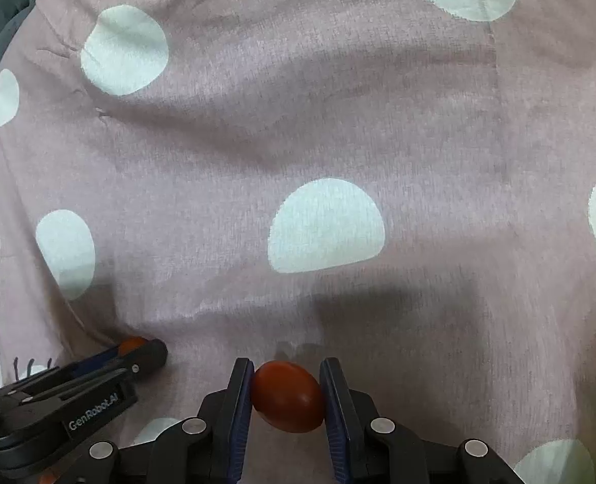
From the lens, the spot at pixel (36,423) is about 7 cm away.
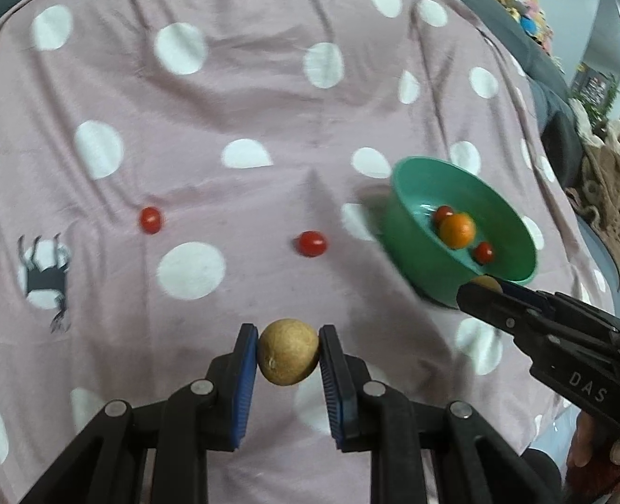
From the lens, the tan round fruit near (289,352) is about 10 cm away.
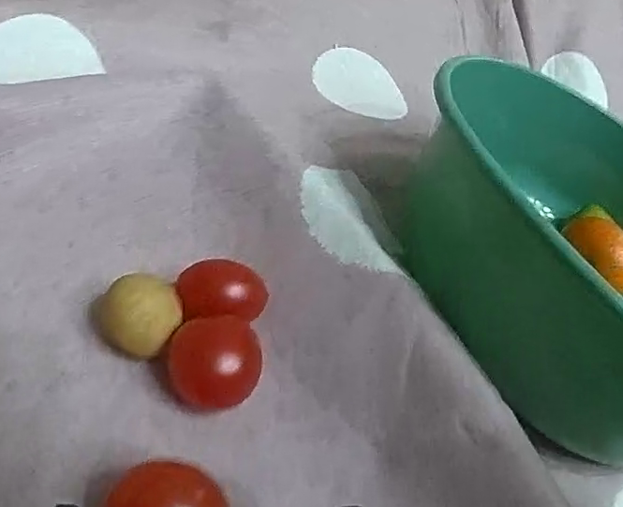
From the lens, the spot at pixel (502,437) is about 16 cm away.
